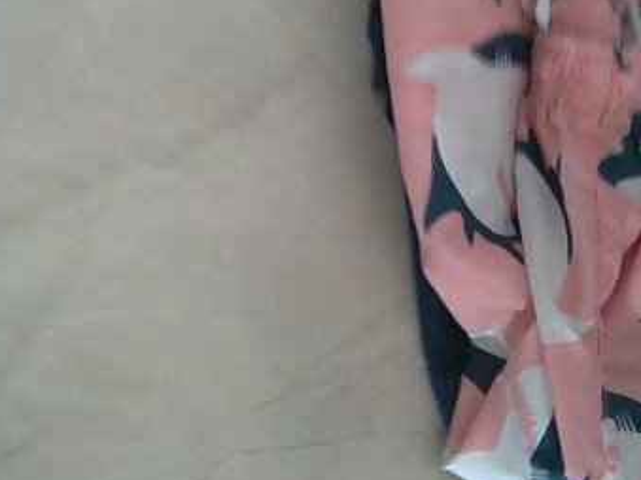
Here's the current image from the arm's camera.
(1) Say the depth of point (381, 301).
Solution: Roughly 13.0 in from the viewpoint.
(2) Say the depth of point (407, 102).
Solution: Roughly 11.4 in from the viewpoint.
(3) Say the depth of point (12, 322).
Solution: Roughly 10.3 in from the viewpoint.
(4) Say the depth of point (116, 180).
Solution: Roughly 11.2 in from the viewpoint.
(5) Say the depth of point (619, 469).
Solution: Roughly 11.8 in from the viewpoint.
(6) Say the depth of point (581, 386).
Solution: Roughly 10.9 in from the viewpoint.
